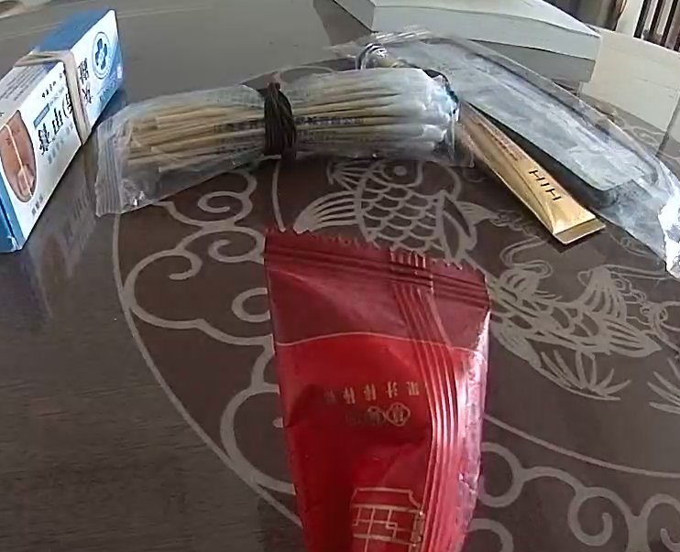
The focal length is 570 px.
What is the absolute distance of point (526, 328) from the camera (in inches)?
6.51

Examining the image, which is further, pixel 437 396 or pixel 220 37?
pixel 220 37

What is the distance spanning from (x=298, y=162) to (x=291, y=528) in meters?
0.14

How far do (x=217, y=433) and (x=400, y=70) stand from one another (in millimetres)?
153

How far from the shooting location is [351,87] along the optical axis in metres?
0.20

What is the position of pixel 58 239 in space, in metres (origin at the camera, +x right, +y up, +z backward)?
(-0.092, 0.015, -0.171)

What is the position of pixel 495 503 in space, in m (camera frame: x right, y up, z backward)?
(0.038, -0.051, -0.121)

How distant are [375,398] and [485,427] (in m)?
0.07

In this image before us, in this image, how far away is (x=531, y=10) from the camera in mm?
406

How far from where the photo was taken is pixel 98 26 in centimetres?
22.1

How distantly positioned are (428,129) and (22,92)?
0.14m

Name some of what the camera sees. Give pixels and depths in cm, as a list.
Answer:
- dark round table [82, 426]: 12.2 cm
- red snack packet [379, 426]: 7.8 cm

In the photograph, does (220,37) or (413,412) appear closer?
(413,412)

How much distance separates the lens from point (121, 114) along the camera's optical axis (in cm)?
19.1

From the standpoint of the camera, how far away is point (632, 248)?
0.21 m

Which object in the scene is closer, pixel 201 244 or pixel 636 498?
pixel 636 498

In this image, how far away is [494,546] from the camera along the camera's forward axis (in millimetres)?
113

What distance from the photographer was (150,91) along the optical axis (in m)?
0.26
